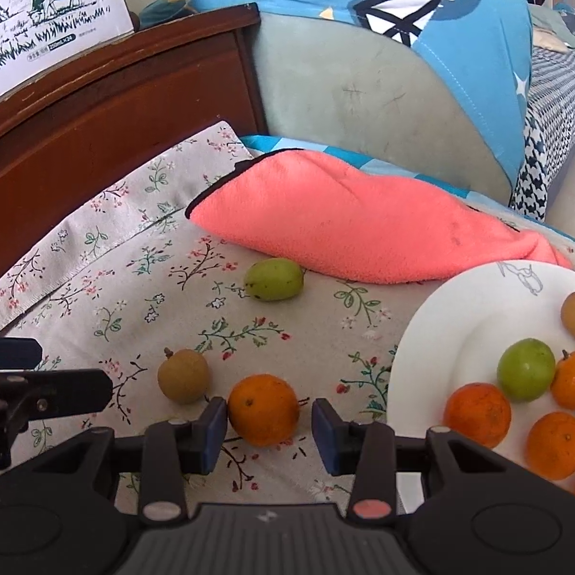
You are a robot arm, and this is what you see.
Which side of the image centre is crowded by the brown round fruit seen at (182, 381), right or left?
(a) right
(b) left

(b) left

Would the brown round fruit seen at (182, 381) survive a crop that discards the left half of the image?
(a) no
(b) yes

(a) no

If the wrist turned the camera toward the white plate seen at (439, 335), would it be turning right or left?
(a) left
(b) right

(b) right

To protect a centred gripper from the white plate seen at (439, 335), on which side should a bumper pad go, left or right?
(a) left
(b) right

(b) right

